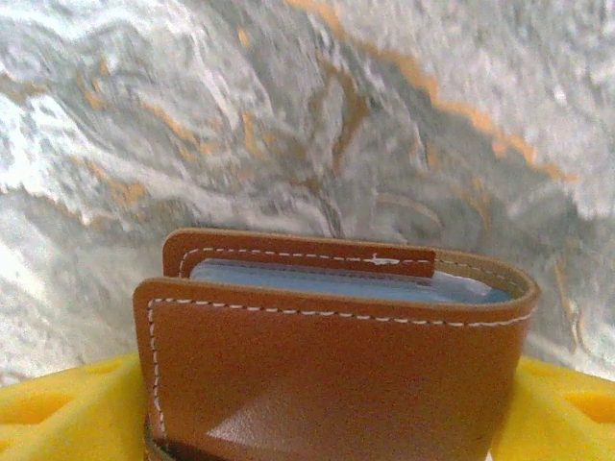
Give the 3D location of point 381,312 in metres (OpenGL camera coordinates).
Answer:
(0.012, -0.013, -0.062)

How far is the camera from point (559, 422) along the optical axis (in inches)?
2.43

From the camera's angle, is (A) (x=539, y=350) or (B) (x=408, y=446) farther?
(A) (x=539, y=350)

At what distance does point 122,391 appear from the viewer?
7.6 centimetres

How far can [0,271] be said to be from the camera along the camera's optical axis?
0.09m

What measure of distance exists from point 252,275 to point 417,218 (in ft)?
0.12

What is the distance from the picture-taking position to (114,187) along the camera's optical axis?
0.08 m

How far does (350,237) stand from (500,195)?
1.29 inches

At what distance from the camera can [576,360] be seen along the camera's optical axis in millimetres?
93

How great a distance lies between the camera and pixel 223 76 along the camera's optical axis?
72mm

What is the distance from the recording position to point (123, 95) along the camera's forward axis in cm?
7.4

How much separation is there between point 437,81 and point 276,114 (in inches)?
1.25

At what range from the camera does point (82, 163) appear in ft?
0.26

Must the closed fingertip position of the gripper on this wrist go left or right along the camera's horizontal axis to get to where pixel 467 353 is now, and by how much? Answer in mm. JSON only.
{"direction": "right", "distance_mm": 25}

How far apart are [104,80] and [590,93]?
9.4 centimetres

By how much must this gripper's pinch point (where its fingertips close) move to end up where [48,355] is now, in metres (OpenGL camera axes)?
(-0.069, 0.003, -0.003)

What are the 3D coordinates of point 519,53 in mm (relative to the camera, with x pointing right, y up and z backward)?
(39, 33, -70)

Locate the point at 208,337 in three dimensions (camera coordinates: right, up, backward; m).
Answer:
(-0.019, -0.019, -0.067)

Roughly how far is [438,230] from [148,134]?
0.06m

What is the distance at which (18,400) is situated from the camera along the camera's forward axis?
69 mm

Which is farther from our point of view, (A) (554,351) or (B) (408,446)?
(A) (554,351)

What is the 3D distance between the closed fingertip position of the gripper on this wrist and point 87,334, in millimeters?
58

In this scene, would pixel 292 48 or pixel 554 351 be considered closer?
pixel 292 48

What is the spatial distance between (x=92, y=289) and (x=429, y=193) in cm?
8.0
